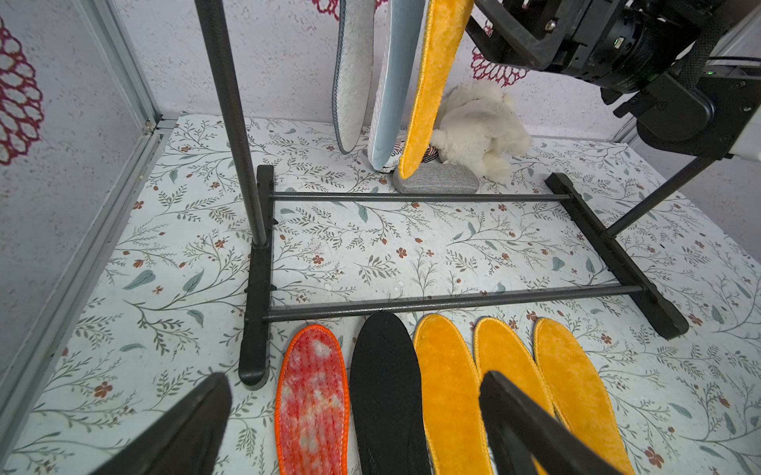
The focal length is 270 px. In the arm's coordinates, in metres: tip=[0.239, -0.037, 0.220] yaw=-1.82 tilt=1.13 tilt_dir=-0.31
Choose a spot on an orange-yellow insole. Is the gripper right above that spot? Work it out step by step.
Orange-yellow insole: pixel (577, 388)
Going straight down, the gripper lands at: (335, 428)
Offset right in the picture ≈ 0.280 m
Offset up in the picture ≈ 0.037 m
Picture right, in the arm's axes = (cos(yaw), sin(yaw)) = (cos(-1.82), sin(-1.82)) = (-0.247, -0.969)
Picture up, in the arm's axes = (-sin(yaw), cos(yaw)) = (0.969, -0.247)
Move = offset right × picture right + offset up × picture up = 0.280 × (-0.247, -0.969) + 0.037 × (0.969, -0.247) = (-0.033, -0.280) m
New position = tip + move = (0.239, -0.037) + (-0.033, -0.280) = (0.206, -0.317) m
Distance to move = √((-0.033)² + (-0.280)²) = 0.282 m
Lined up (within 0.02 m)? 0.282 ≥ 0.02, so no
